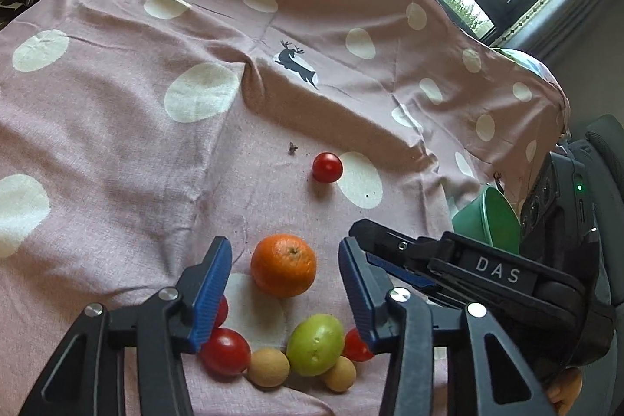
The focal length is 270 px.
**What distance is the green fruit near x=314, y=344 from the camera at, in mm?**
134 millimeters

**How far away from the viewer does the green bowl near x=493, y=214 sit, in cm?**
32 centimeters

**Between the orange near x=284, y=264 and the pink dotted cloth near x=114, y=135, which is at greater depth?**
the pink dotted cloth

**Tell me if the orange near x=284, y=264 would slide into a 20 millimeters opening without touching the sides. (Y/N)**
N

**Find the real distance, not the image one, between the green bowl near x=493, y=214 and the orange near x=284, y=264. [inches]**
14 inches

